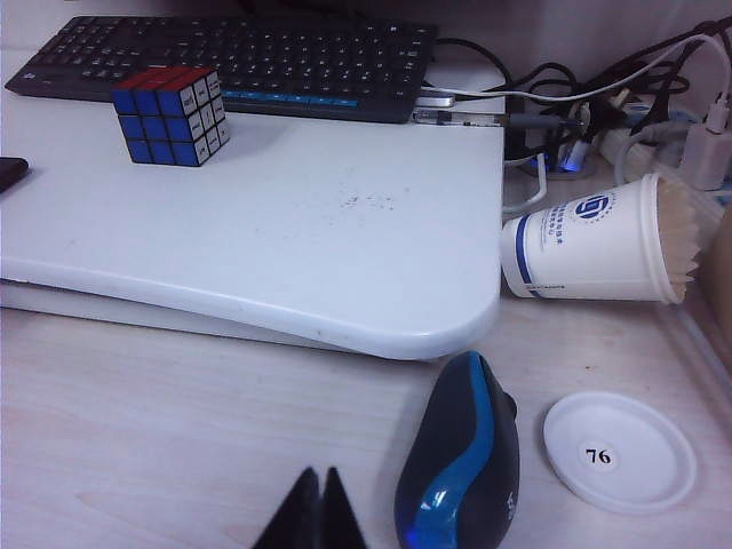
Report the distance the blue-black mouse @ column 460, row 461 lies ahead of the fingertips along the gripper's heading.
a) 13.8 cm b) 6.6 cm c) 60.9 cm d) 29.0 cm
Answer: b
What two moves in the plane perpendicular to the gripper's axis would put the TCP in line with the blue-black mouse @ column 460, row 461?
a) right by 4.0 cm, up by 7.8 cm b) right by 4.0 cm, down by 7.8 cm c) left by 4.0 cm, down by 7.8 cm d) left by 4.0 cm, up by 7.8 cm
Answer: b
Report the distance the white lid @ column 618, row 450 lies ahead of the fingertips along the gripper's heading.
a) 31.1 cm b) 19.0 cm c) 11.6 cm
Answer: c
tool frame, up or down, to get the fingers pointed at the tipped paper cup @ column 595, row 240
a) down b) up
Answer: a
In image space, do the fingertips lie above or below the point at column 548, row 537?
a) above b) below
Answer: a
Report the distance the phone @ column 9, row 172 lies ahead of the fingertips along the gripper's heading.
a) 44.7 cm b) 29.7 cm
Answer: b
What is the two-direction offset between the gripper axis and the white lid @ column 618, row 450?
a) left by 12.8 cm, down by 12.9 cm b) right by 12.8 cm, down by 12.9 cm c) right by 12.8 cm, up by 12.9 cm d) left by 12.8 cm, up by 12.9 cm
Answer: b
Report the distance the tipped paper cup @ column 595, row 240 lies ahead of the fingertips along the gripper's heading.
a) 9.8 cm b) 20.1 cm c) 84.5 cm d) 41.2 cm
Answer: b
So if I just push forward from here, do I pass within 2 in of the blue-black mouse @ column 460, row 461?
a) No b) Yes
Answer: a
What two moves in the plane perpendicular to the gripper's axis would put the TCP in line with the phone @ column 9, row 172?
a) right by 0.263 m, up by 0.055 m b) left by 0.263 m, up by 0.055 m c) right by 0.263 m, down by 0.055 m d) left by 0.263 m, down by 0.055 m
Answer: d
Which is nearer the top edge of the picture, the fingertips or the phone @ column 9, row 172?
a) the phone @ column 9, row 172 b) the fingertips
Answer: a
